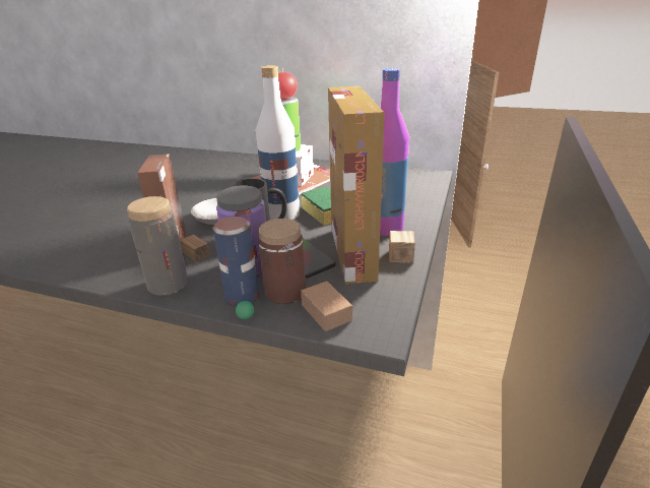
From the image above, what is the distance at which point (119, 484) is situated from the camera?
1.192 metres

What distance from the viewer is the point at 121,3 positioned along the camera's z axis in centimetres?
122.4

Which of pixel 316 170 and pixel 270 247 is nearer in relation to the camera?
pixel 270 247

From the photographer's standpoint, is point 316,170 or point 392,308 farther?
point 316,170

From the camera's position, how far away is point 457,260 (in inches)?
82.83

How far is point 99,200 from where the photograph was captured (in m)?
1.052

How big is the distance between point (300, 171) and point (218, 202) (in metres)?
0.388

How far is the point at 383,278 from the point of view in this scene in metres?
0.737

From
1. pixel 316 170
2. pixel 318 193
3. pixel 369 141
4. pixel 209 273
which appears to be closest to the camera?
pixel 369 141

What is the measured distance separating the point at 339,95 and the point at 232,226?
10.58 inches

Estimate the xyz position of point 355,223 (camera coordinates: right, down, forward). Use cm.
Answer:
(4.7, -3.2, 66.9)

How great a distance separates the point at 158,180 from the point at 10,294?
1.708 metres

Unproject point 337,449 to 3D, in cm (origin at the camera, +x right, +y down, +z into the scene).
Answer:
(3.6, 59.1, 126.2)

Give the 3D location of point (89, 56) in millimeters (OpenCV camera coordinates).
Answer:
(-718, -572, 1342)

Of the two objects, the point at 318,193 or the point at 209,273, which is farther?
the point at 318,193

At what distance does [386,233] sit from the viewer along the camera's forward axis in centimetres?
86.0

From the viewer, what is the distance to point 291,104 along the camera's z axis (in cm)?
99.2

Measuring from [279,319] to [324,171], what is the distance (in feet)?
1.926

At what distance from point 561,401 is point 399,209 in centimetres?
42.1

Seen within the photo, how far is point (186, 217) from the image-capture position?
3.153 ft

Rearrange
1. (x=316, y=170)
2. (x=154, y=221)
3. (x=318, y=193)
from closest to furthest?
(x=154, y=221), (x=318, y=193), (x=316, y=170)

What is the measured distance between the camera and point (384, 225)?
851mm

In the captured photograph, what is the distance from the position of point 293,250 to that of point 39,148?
4.034 ft
